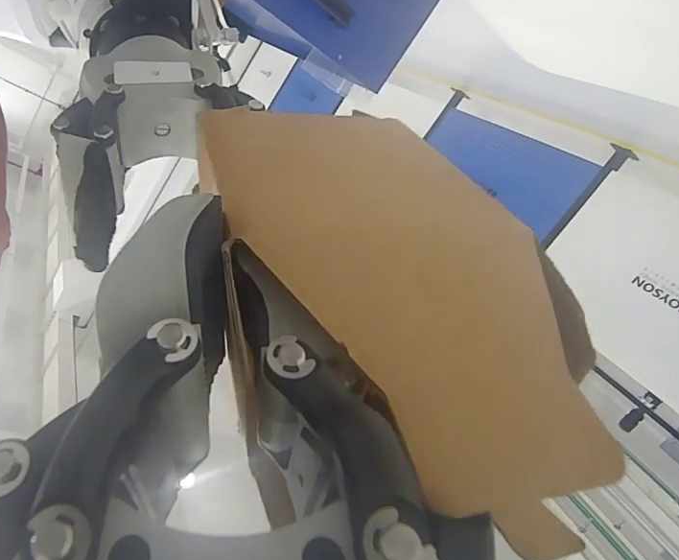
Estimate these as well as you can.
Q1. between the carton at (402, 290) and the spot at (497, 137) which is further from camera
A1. The spot at (497, 137)

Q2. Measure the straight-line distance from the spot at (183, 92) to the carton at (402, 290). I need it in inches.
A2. 6.6 in

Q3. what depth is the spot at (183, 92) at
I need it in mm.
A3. 214 mm

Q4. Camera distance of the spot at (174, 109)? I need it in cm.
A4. 21.3 cm

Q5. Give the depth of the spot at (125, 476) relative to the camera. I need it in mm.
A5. 67 mm

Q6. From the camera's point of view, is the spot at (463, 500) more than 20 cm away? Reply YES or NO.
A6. NO

